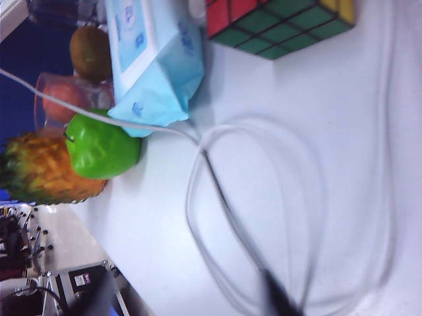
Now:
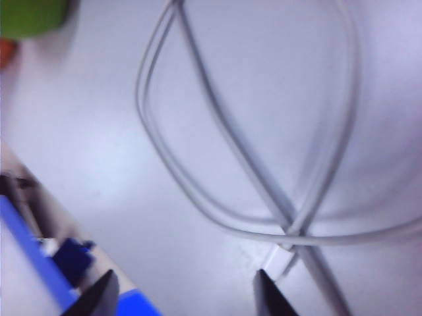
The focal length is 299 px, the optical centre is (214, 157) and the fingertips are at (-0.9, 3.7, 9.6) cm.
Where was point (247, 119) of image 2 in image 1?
[253, 226]
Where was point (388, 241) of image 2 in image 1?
out of view
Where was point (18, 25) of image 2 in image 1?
[110, 168]
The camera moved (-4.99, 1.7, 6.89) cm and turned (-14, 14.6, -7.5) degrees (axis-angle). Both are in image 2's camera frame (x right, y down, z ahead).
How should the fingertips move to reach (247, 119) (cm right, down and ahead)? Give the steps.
Match in image 1: (253, 226)
Lens distortion: small
With the camera's turn undone = (253, 226) rotated by (14, -14.6, 7.5) degrees = (172, 151)
Disparity in x = 172 - 247 = -75 px
Pixels from centre = 172 - 214 = -42 px
Depth = (focal length * move right - pixels from centre * move ahead) / disparity = (299 * (-4.99) - (-42) * 6.89) / (-75) = (-1492.01 - (-289.38)) / (-75) = -1202.63 / (-75) = 16.0 cm
Right of the camera = (x - centre x) * depth / focal length = (247 - 214) * 16.0 / 299 = 1.8 cm
Down from the camera = (y - centre y) * depth / focal length = (119 - 157) * 16.0 / 299 = -2.0 cm
Offset = (right, down, depth) - fingertips = (1.8, -2.0, 16.0) - (-0.9, 3.7, 9.6) = (2.7, -5.7, 6.4) cm
Between the fingers? no
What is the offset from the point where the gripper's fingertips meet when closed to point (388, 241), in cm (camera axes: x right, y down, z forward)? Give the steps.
Match in image 1: out of view, so can't triangulate
Depth by eye: about 12.3 cm
Right of the camera = (x - centre x) * depth / focal length = (388 - 214) * 12.3 / 299 = 7.2 cm
Down from the camera = (y - centre y) * depth / focal length = (241 - 157) * 12.3 / 299 = 3.5 cm
Offset = (right, down, depth) - fingertips = (7.2, 3.5, 12.3) - (-0.9, 3.7, 9.6) = (8.1, -0.2, 2.7) cm
Between the fingers? no
